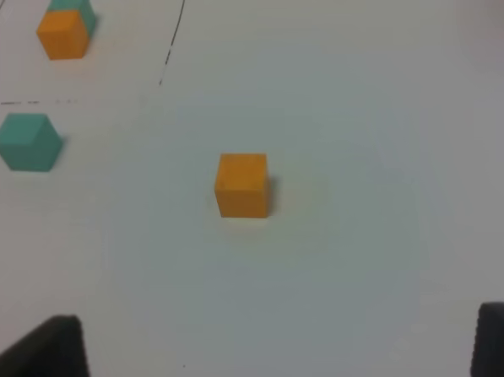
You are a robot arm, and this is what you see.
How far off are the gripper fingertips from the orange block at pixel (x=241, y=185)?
~294 mm
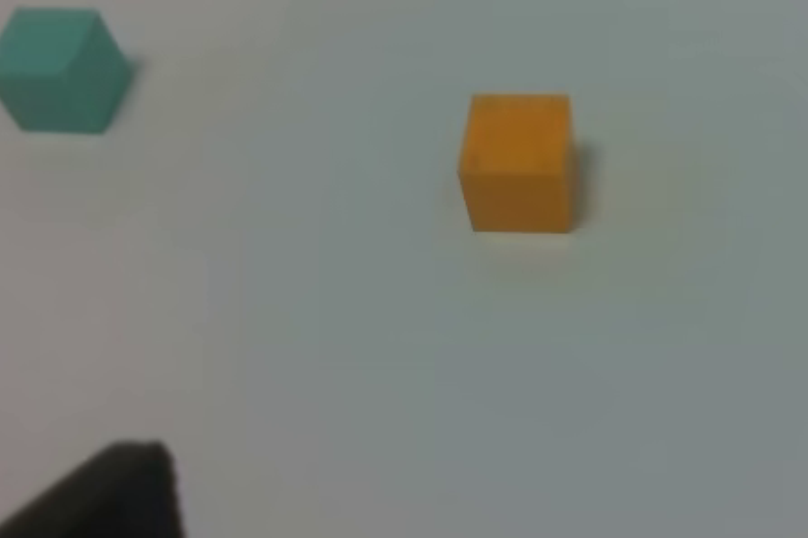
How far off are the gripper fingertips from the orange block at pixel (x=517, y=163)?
~294 mm
